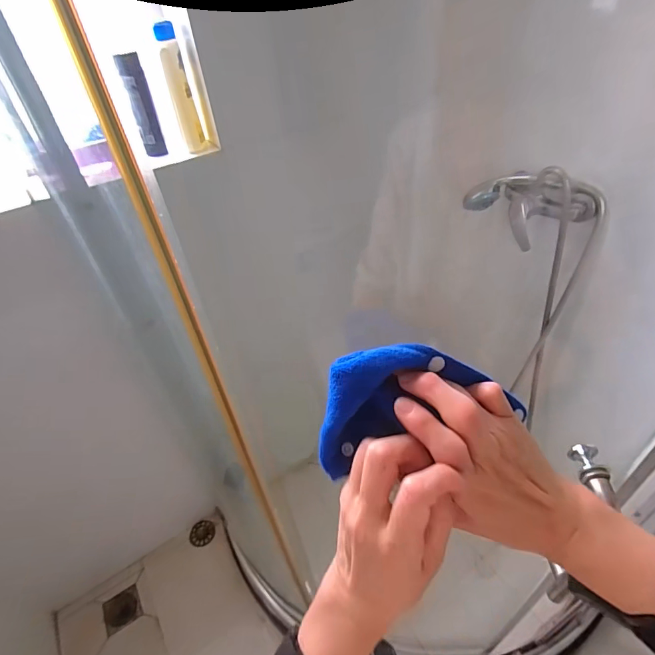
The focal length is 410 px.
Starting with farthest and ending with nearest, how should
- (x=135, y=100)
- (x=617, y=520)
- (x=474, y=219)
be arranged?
(x=474, y=219) > (x=135, y=100) > (x=617, y=520)

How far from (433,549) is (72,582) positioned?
1.28 m

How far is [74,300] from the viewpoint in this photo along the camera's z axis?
40.81 inches

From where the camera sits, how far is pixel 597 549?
0.26m

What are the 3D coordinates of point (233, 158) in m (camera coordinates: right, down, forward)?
(-0.185, -0.333, 0.806)

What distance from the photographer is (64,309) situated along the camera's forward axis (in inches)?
40.12

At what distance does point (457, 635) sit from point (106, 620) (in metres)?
0.99

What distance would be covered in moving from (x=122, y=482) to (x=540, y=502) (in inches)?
47.36

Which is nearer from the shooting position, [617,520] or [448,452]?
[448,452]

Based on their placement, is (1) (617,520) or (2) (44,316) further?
(2) (44,316)

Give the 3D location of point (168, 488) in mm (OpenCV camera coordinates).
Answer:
(-497, 503, 1272)

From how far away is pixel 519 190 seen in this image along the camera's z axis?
32.81 inches

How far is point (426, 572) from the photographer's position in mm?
250

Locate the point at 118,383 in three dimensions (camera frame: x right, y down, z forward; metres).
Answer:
(-0.581, 0.154, 1.134)

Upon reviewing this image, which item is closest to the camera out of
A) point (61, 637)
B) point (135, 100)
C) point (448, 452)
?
point (448, 452)

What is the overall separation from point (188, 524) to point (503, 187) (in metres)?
1.33

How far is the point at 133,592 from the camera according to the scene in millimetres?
1231

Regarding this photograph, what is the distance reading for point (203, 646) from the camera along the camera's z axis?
1.11 metres

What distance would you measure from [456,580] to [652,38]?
1312 mm

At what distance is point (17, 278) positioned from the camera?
89.4 cm

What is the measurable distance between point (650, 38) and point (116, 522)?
1.65 m

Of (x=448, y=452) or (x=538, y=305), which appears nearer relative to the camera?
(x=448, y=452)

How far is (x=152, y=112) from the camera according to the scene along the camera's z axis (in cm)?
76.4
